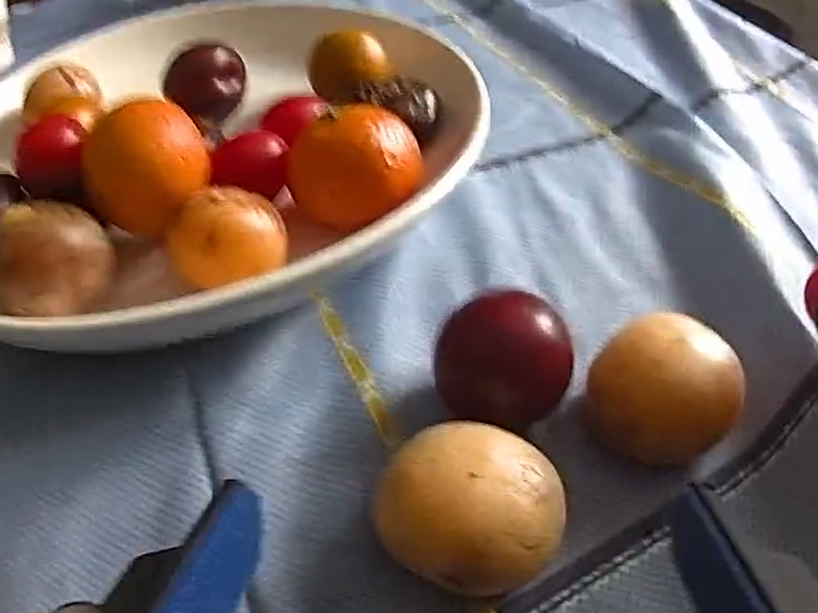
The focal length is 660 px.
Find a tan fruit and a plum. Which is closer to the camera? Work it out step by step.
Tan fruit: at (470, 508), depth ≈ 13.5 cm
Plum: at (502, 359), depth ≈ 16.8 cm
Compare the depths: 13.5 < 16.8
Answer: tan fruit
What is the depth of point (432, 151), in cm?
24.4
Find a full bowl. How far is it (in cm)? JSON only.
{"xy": [367, 250], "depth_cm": 18.4}
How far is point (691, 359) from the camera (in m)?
0.169
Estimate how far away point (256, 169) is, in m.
0.215
